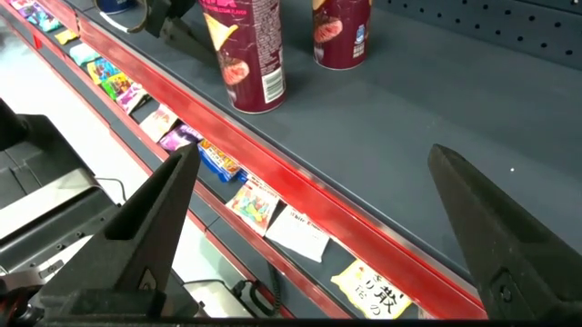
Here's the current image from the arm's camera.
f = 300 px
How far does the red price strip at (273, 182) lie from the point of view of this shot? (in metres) 0.302
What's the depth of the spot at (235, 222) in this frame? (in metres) 0.726
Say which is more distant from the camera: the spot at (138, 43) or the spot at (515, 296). spot at (138, 43)
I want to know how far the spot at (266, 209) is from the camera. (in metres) 0.690
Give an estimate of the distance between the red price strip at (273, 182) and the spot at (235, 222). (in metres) 0.453
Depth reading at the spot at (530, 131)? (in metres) 0.279
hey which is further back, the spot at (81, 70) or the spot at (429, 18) spot at (81, 70)
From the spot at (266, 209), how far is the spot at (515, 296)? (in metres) 0.628
